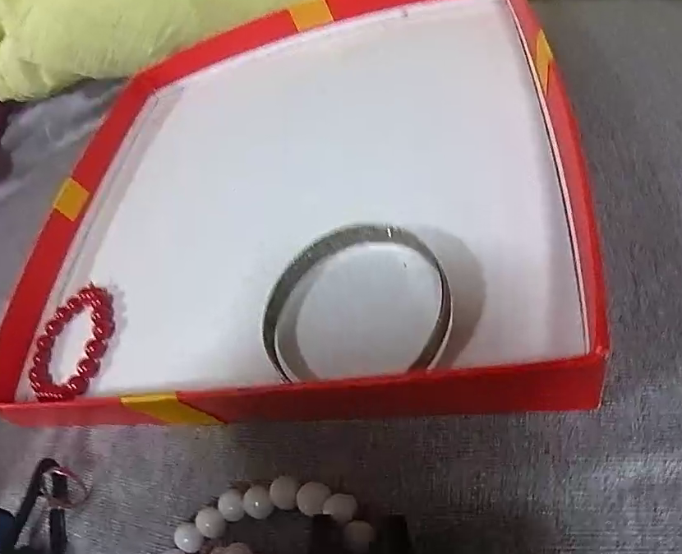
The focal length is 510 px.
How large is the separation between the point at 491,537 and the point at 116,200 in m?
0.276

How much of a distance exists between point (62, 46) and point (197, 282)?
30.6 centimetres

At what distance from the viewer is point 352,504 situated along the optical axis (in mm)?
124

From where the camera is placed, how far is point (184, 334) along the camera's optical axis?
0.632 feet

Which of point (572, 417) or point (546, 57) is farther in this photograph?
point (546, 57)

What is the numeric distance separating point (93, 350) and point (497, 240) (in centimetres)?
17.3

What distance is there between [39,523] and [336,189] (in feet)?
0.629

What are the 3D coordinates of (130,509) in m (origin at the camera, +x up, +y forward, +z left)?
(-0.080, 0.157, 0.078)

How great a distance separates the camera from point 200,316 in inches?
7.68

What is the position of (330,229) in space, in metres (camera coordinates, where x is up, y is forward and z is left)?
(0.018, 0.192, 0.004)

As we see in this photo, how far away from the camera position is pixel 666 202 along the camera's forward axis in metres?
0.151

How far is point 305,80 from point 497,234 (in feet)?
0.549

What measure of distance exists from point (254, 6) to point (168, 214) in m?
0.181

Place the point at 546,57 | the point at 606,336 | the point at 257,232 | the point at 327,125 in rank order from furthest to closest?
the point at 327,125 → the point at 257,232 → the point at 546,57 → the point at 606,336

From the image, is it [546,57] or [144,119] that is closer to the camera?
[546,57]

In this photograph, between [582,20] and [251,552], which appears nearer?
[251,552]

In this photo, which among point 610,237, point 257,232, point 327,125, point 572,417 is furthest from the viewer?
point 327,125

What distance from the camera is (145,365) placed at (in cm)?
19.3

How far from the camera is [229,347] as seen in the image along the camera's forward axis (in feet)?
0.587

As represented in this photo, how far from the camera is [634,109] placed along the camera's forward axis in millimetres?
185

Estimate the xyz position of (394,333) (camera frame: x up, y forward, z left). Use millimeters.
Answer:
(-17, 153, -16)

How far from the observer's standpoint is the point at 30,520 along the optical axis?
175mm

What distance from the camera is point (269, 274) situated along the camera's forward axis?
0.192 m
